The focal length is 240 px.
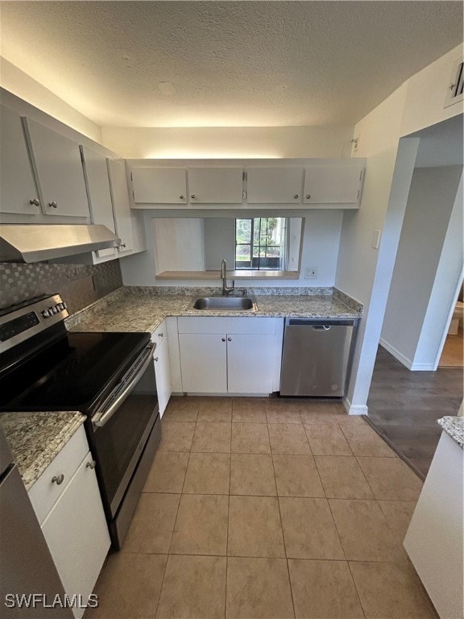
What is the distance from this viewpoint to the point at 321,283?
266cm

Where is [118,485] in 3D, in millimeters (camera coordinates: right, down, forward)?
(-586, 905, 1260)

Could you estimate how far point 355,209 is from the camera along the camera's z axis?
7.14 feet

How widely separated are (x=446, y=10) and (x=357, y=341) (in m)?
1.91

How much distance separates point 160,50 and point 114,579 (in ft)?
8.70

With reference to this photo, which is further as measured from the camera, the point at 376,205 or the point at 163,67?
the point at 376,205

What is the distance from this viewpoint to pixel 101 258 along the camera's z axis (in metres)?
1.71

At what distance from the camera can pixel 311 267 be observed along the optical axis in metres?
2.61

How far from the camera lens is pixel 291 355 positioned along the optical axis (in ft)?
7.42

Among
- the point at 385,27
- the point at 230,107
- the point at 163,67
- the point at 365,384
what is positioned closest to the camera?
the point at 385,27

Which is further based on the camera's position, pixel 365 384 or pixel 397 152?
pixel 365 384

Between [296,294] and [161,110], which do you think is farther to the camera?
[296,294]

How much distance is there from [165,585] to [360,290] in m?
2.28

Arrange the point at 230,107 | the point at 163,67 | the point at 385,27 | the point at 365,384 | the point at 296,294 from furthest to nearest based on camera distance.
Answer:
the point at 296,294 > the point at 365,384 > the point at 230,107 > the point at 163,67 > the point at 385,27

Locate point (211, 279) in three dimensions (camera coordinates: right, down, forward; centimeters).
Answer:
(-22, -33, 264)

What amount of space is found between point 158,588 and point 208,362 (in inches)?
56.0

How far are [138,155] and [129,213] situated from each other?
619 millimetres

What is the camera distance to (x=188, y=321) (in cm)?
220

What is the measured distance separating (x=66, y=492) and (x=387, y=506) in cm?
178

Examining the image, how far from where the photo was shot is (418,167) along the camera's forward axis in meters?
2.60

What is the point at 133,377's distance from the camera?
1.41m

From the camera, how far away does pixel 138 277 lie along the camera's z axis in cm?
266

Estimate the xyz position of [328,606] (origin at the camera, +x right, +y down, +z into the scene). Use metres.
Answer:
(0.44, 1.36, 1.12)
